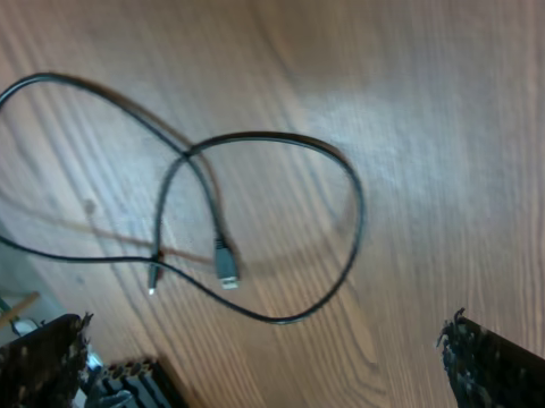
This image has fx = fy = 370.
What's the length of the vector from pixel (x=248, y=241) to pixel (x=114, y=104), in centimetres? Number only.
14.1
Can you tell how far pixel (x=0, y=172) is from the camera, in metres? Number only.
0.284
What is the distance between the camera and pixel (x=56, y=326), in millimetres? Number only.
83
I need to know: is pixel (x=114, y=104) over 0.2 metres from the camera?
yes
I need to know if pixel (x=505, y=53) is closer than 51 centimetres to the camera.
yes
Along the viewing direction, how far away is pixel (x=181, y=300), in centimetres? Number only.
32.9
